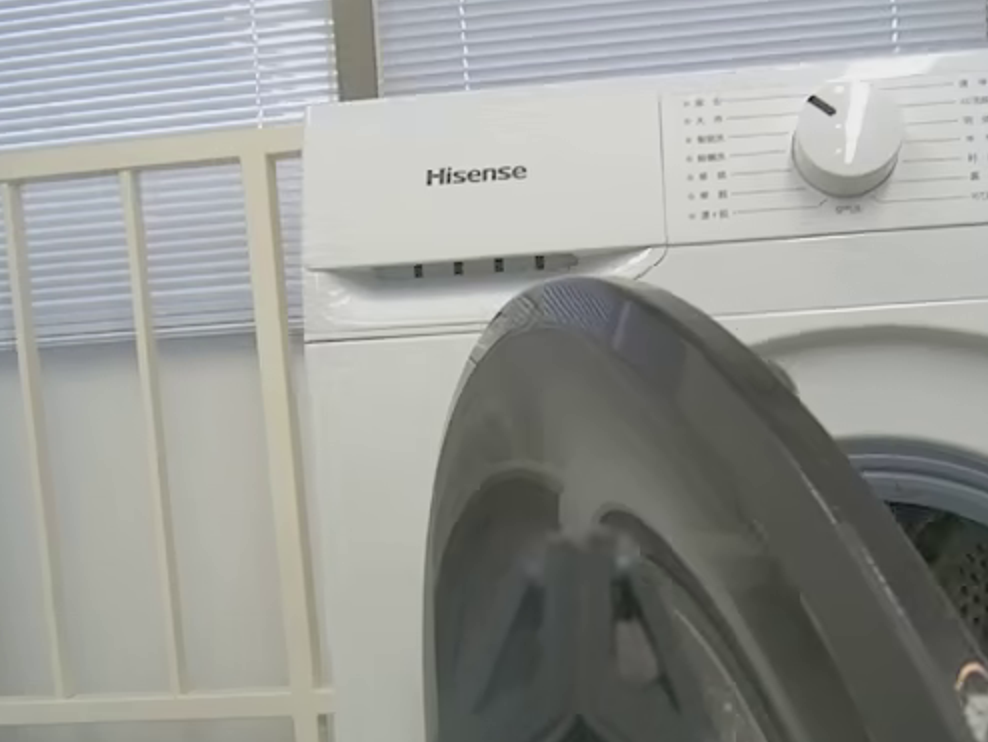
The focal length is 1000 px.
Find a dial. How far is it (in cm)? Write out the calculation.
Position in the image: (843, 139)
Edge pixels: (793, 141), (901, 141)
Size in the image = 901 - 793 = 108 px
Actual size: about 5.3 cm
Distance = focal length * actual size / size in the image = 1000 * 5.3 / 108 = 49.1 cm
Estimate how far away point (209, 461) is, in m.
1.315
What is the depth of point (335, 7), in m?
1.317
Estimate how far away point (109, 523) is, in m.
1.337
